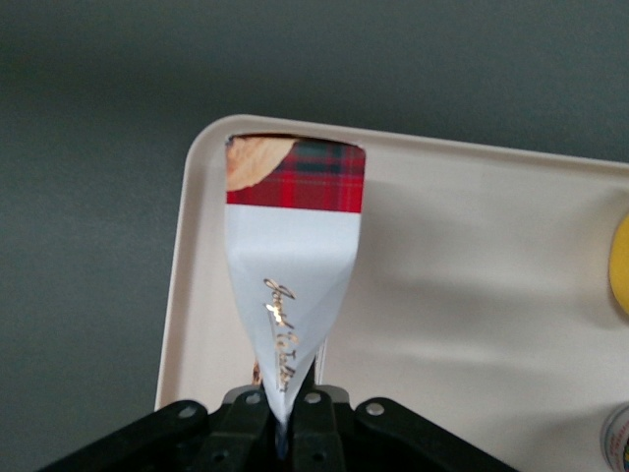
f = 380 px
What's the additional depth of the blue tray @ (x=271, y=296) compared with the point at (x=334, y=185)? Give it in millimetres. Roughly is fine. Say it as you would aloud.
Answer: not found
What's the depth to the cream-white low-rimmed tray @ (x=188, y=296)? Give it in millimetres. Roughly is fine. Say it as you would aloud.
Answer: two hundred thirty-nine millimetres
